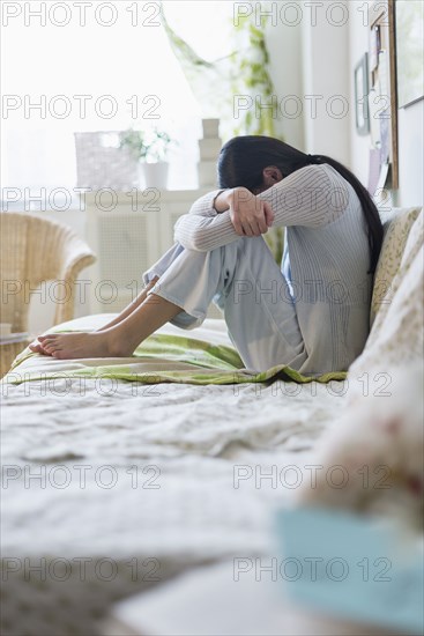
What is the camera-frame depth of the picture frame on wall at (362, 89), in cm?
352.3
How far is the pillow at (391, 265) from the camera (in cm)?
192.1
